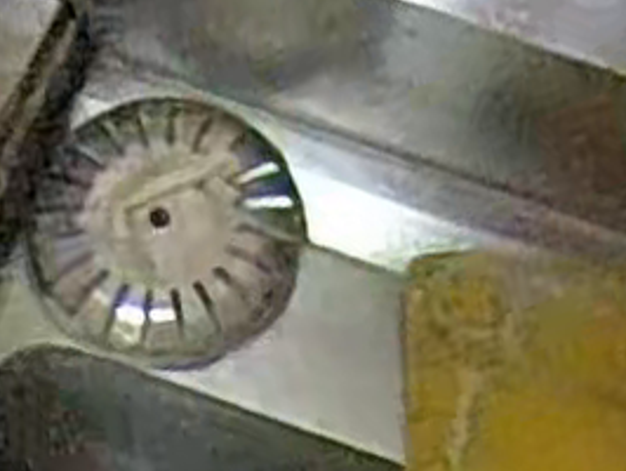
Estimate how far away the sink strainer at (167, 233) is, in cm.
43.7
